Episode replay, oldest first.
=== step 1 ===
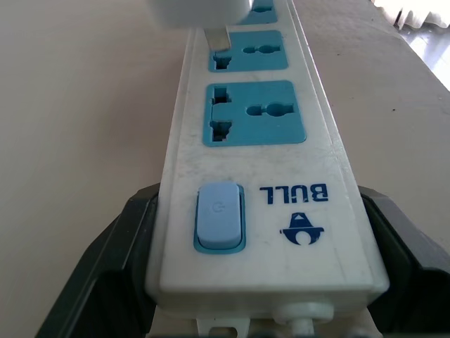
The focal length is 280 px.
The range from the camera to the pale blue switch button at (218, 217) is 69 mm.
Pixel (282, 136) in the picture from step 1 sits 87 mm from the camera.
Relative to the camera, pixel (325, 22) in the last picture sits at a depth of 198 mm.
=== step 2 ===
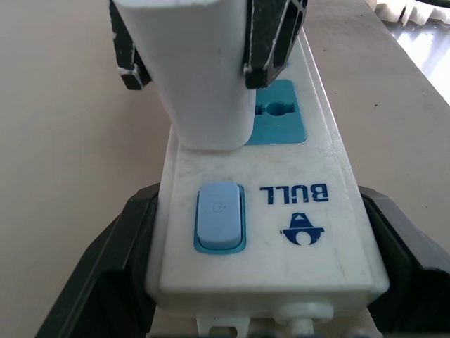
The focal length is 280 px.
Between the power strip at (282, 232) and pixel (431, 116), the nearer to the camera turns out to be the power strip at (282, 232).
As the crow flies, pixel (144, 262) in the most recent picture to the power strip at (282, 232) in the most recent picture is 36 mm.
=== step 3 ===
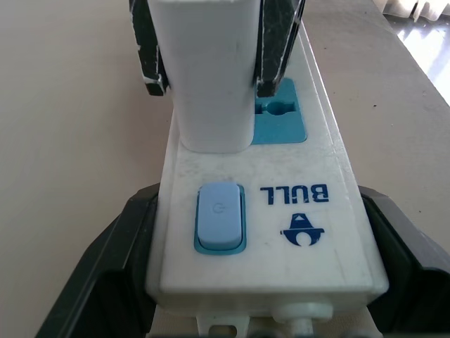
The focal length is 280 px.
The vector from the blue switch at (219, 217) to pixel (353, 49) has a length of 179 mm.
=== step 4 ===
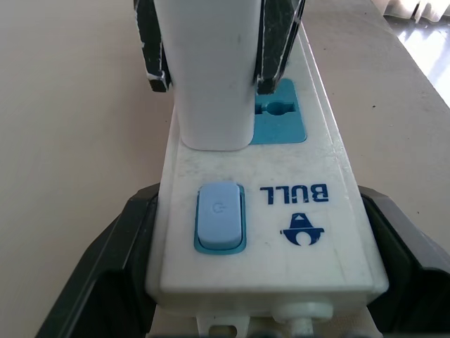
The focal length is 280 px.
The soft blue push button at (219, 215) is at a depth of 73 mm.
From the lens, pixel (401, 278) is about 62 mm away.
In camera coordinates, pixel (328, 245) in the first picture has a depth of 67 mm.
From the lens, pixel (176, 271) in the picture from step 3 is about 68 mm away.
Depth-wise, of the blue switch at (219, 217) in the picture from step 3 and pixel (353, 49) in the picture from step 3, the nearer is the blue switch at (219, 217) in the picture from step 3.
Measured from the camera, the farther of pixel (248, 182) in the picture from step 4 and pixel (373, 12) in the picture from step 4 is pixel (373, 12) in the picture from step 4.
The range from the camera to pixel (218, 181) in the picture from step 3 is 82 mm.
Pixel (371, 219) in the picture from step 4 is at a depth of 75 mm.
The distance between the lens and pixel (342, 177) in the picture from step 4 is 80 mm.
